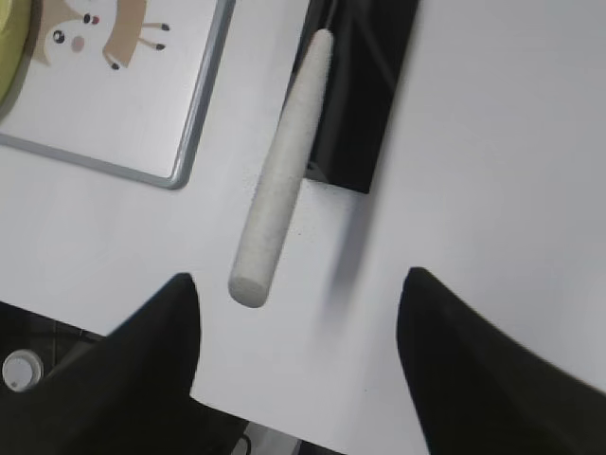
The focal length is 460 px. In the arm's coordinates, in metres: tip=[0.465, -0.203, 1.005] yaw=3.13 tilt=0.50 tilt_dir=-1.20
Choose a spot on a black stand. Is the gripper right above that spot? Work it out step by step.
Black stand: pixel (365, 95)
Where the gripper would land: (353, 253)
Offset right in the picture ≈ 0.010 m
Offset up in the picture ≈ 0.116 m
Picture right, in the arm's axes = (cos(yaw), sin(yaw)) = (cos(3.13), sin(3.13)) = (-1.000, 0.012)
Picture up, in the arm's axes = (-sin(yaw), cos(yaw)) = (-0.012, -1.000)
Move = offset right × picture right + offset up × picture up = 0.010 × (-1.000, 0.012) + 0.116 × (-0.012, -1.000) = (-0.011, -0.116) m
New position = tip + move = (0.465, -0.203) + (-0.011, -0.116) = (0.454, -0.319) m
Distance to move = √((-0.011)² + (-0.116)²) = 0.117 m
Lined up (within 0.02 m)? 0.117 ≥ 0.02, so no
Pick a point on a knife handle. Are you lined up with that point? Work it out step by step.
Knife handle: pixel (279, 203)
Where the gripper would land: (353, 253)
Offset right in the picture ≈ -0.022 m
Offset up in the picture ≈ 0.031 m
Picture right, in the arm's axes = (cos(yaw), sin(yaw)) = (cos(3.13), sin(3.13)) = (-1.000, 0.012)
Picture up, in the arm's axes = (-sin(yaw), cos(yaw)) = (-0.012, -1.000)
Move = offset right × picture right + offset up × picture up = -0.022 × (-1.000, 0.012) + 0.031 × (-0.012, -1.000) = (0.022, -0.031) m
New position = tip + move = (0.465, -0.203) + (0.022, -0.031) = (0.487, -0.234) m
Distance to move = √(0.022² + (-0.031)²) = 0.038 m
Lined up (within 0.02 m)? 0.038 ≥ 0.02, so no
